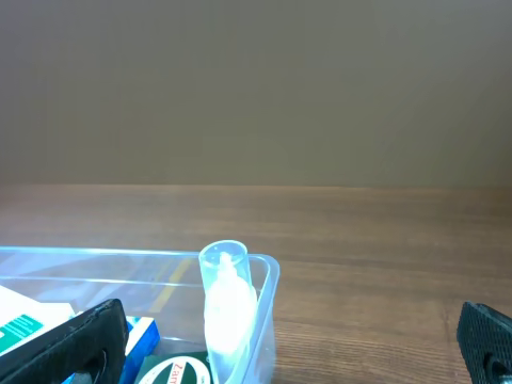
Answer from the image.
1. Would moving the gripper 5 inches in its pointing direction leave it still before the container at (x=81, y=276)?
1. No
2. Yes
2. Yes
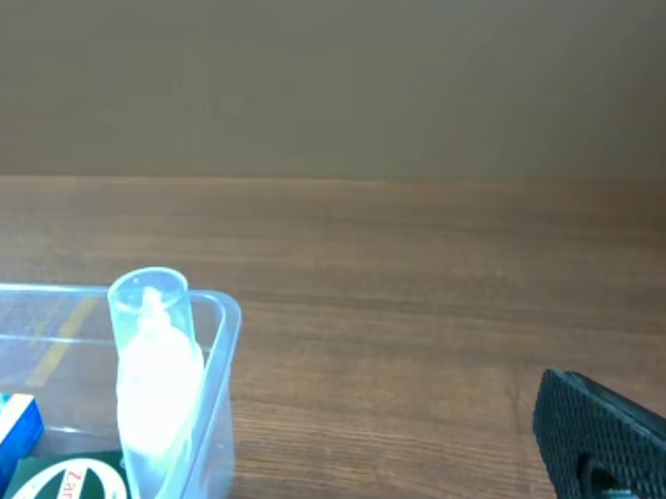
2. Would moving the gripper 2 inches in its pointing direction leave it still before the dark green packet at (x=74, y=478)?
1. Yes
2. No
1. Yes
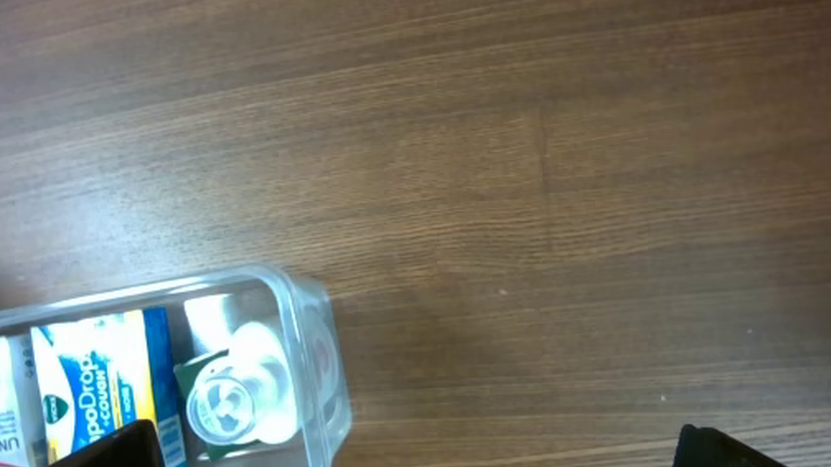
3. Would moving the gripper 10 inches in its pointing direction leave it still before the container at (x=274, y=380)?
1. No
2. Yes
1. No
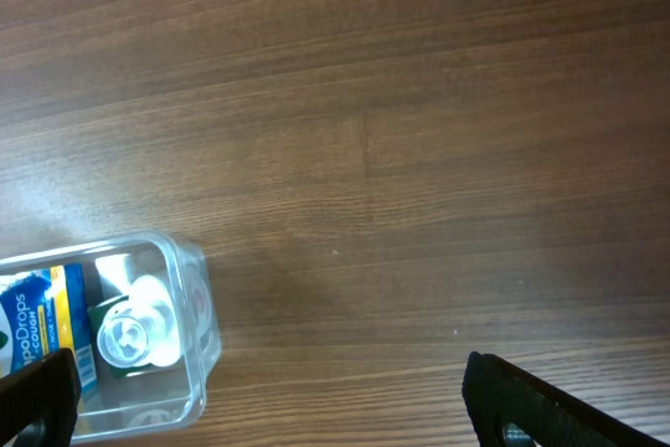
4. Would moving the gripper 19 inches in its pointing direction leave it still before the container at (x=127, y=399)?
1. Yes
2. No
2. No
